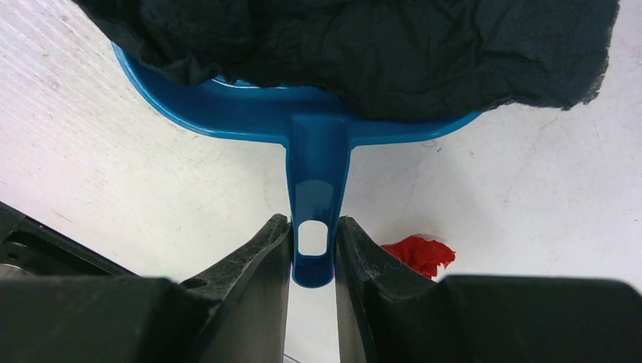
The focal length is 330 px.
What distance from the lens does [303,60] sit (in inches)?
3.55

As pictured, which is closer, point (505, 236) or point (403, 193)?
point (403, 193)

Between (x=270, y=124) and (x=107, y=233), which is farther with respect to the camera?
(x=107, y=233)

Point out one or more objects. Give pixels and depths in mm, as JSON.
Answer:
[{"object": "black crumpled paper", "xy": [364, 45], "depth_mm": 87}]

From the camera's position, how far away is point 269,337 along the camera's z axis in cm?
8.6

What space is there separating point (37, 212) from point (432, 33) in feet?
0.762

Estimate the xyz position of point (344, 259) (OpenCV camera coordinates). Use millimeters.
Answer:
(9, 26, 112)

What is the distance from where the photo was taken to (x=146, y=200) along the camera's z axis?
0.621ft

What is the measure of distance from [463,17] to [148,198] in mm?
180

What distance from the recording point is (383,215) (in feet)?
0.659

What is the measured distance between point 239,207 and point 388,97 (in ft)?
0.417

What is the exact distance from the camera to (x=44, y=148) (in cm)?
16.6

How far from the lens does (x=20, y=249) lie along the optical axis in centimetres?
20.9

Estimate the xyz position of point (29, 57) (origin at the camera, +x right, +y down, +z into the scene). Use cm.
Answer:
(-12.3, -5.3, 13.9)

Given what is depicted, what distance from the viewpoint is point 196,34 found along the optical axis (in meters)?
0.082

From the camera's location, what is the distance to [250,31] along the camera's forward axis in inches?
3.29

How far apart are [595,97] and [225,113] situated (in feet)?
0.562

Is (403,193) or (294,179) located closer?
(294,179)
